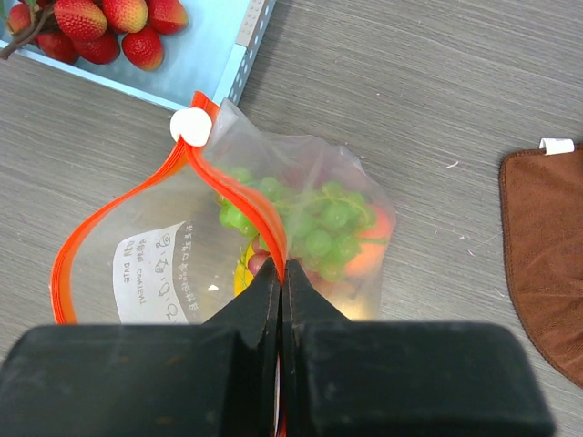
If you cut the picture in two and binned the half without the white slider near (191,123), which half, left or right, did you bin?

Right

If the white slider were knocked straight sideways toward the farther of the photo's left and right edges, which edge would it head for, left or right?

Right

